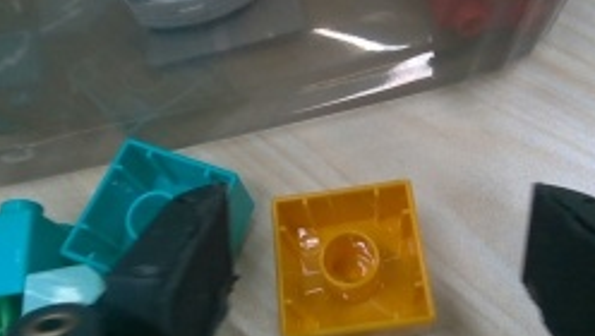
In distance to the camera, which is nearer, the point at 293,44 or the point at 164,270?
the point at 164,270

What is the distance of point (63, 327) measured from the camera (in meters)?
0.065

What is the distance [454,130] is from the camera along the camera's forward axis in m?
0.145

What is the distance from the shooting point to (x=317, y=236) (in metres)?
0.122

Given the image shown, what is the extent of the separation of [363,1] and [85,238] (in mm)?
109

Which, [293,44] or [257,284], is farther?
[293,44]

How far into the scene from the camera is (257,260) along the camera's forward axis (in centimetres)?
13.8

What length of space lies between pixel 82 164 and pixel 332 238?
79mm

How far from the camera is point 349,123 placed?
152mm

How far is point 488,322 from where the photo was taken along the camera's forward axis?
4.77 inches

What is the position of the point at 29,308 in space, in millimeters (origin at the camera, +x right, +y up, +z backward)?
(-54, -28, -108)

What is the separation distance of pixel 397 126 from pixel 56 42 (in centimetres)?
11.9

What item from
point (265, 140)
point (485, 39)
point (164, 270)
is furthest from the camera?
point (265, 140)

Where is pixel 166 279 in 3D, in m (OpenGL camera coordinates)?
(-0.017, -0.014, -0.068)

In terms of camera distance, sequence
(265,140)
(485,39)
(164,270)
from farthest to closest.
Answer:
(265,140), (485,39), (164,270)

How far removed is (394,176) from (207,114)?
57 millimetres

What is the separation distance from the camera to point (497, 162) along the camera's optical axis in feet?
0.456

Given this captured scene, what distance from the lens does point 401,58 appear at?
0.156 meters

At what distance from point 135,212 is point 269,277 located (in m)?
0.037

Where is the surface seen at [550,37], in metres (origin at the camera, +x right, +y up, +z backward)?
(0.077, 0.040, -0.154)

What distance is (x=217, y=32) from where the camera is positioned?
16.7 cm

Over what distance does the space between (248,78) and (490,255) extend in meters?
0.086

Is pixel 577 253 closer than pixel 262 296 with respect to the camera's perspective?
Yes
